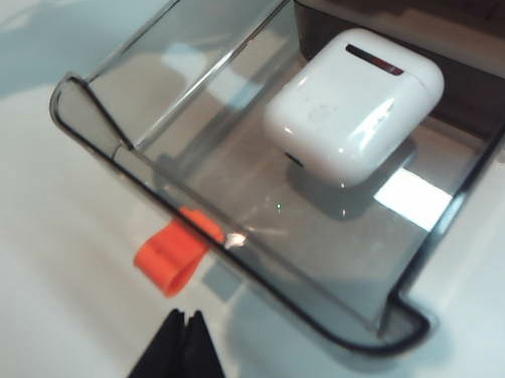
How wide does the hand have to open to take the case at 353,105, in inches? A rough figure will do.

2

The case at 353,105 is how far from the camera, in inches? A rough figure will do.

6

